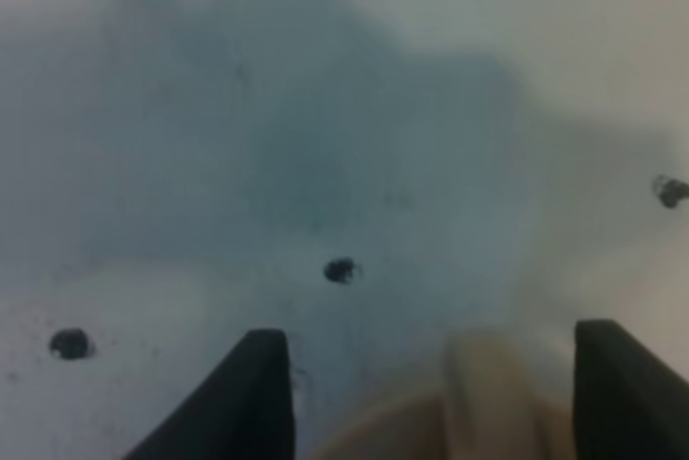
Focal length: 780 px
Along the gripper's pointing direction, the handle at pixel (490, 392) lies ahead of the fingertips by 3 cm.
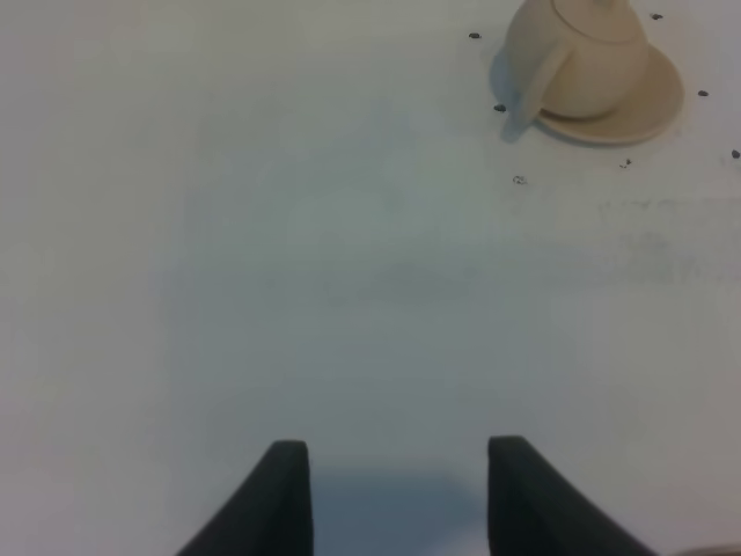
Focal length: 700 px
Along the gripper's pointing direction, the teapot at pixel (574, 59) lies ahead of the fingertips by 33 cm.
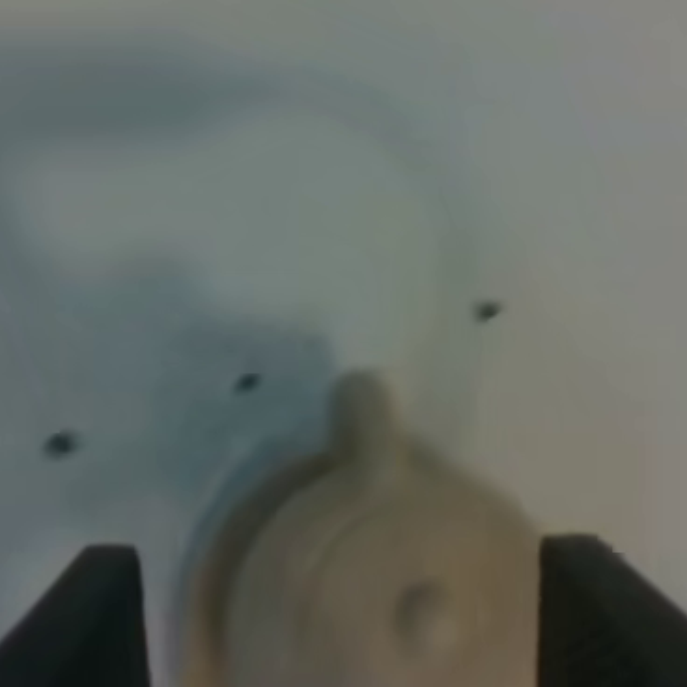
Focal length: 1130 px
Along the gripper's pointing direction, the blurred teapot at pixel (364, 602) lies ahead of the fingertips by 11 cm.
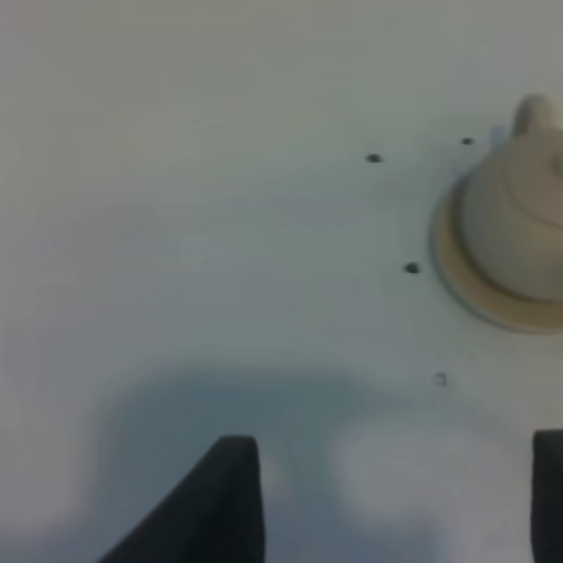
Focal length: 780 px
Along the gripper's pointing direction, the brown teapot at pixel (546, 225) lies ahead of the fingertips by 23 cm.
